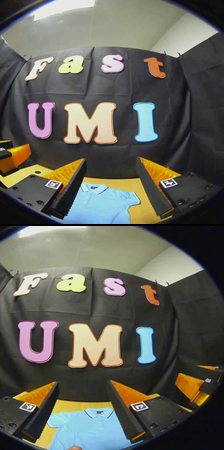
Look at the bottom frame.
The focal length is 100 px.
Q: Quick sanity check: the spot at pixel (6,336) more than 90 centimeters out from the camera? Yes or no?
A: no
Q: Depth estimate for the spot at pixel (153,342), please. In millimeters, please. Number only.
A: 697
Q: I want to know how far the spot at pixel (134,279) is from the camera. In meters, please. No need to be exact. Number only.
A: 0.89
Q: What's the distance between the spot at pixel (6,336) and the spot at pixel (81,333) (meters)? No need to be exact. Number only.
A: 0.57
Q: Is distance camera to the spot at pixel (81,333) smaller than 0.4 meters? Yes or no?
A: no
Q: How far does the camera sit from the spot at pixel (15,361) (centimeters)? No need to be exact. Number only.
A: 41
